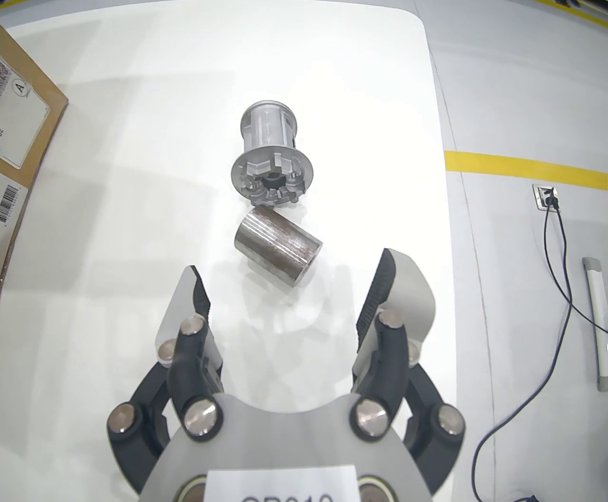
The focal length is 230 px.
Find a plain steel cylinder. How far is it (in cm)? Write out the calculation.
Location: (267, 237)
Edges: (261, 265), (290, 222)
Size in the image = sqrt((290 - 261)^2 + (265 - 222)^2) = 52 px
Actual size ≈ 3.5 cm
Depth = focal length * actual size / size in the image = 230 * 3.5 / 52 = 15.5 cm
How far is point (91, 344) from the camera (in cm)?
16.8
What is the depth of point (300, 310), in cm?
17.3
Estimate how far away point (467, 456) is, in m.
0.623
